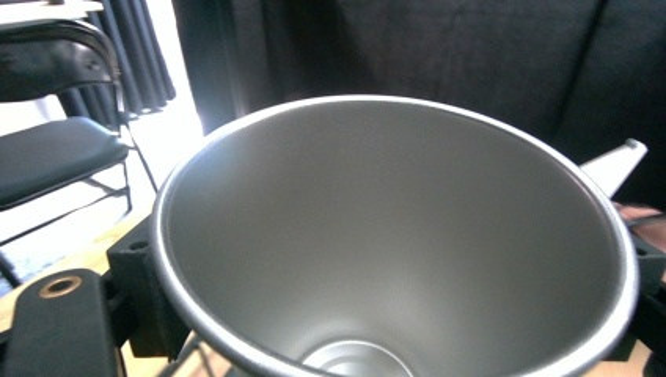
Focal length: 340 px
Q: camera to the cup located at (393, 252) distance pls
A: 13.2 cm.
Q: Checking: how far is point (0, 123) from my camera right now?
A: 135.8 cm.
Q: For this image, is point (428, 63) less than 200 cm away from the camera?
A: Yes.
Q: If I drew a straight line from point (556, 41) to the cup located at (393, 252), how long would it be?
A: 109.5 cm.
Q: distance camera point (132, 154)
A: 103.6 cm.
